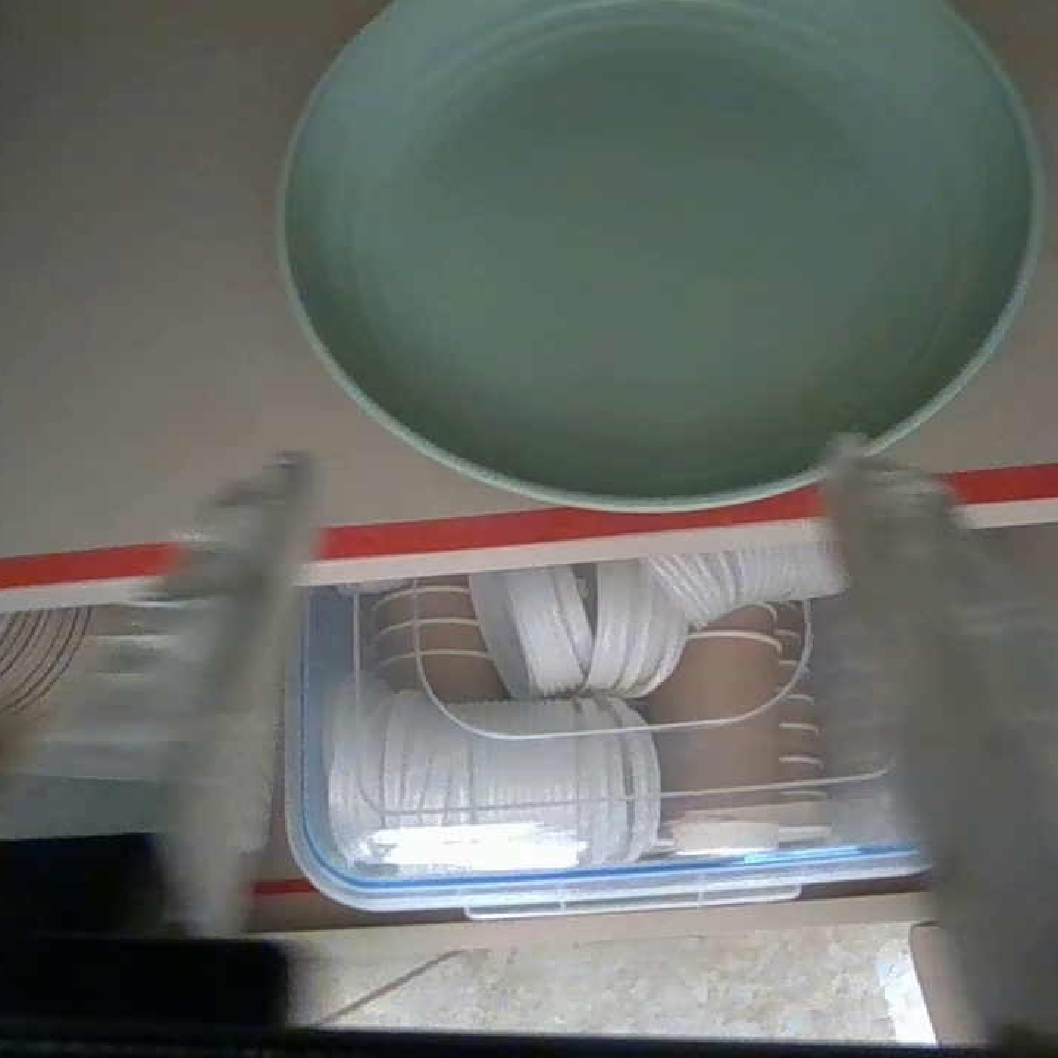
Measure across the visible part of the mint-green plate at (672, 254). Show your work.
Actual span ≈ 19.8 cm
Edge pixels: (278, 254), (1038, 254)
Apparent span = 1038 - 278 = 760 px
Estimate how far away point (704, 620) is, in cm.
47.1
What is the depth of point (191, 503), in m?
0.261
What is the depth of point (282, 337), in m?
0.281
